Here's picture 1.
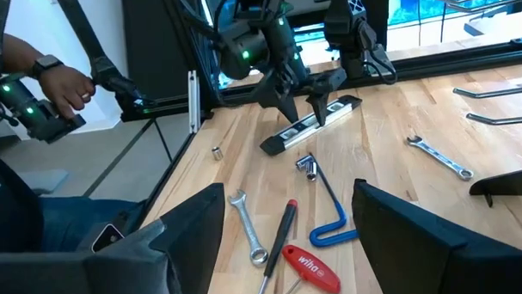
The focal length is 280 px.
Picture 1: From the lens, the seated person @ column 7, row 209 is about 60 cm away.
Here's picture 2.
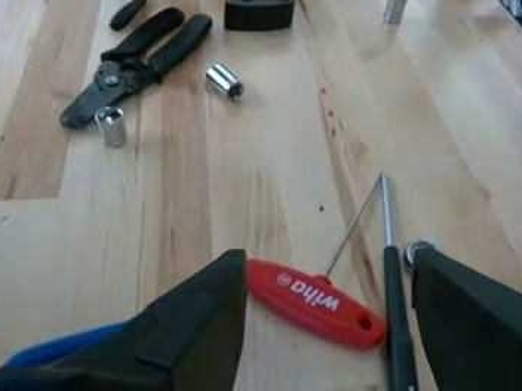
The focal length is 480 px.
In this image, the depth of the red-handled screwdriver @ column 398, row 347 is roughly 22 cm.
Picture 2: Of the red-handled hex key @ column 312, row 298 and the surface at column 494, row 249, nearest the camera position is the red-handled hex key @ column 312, row 298.
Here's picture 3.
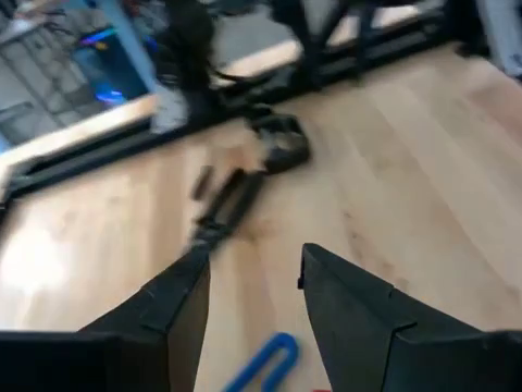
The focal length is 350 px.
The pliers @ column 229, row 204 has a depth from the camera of 40 cm.
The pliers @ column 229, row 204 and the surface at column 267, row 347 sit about 17 cm from each other.
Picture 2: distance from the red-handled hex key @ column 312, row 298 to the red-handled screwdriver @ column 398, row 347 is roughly 5 cm
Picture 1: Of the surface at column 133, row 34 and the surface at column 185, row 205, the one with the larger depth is the surface at column 133, row 34.
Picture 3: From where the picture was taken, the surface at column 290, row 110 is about 50 cm away.
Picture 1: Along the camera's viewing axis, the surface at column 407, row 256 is 7 cm out.
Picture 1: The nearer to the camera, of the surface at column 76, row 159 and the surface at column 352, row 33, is the surface at column 352, row 33.
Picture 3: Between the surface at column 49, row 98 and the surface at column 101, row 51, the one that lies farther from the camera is the surface at column 49, row 98.
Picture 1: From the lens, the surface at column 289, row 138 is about 50 cm away.
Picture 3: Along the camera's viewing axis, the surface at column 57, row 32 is 202 cm out.
